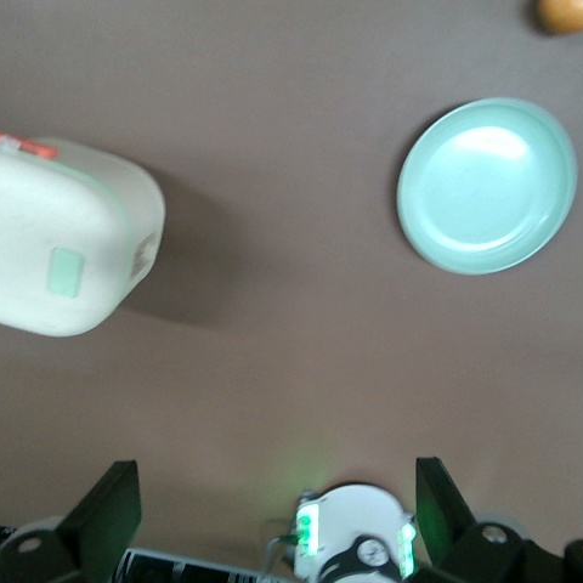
Operator: For a product photo, which of the green plate @ (488, 179) or the small pale green button @ (67, 261) would fit in the smaller light tent?
A) the small pale green button
B) the green plate
Robot: A)
Operator: Is less or more of the green plate @ (488, 179) found on the photo's right half than on its left half?
A) more
B) less
Robot: A)
Operator: Suppose a fan blew on the orange handle from the side that faces the centre of the picture. Which way would it get pushed, right or left?
A) left
B) right
Robot: A)
Operator: Pushing the small pale green button @ (67, 261) rightward: does that bring it nearer the image centre?
A) yes
B) no
Robot: A)
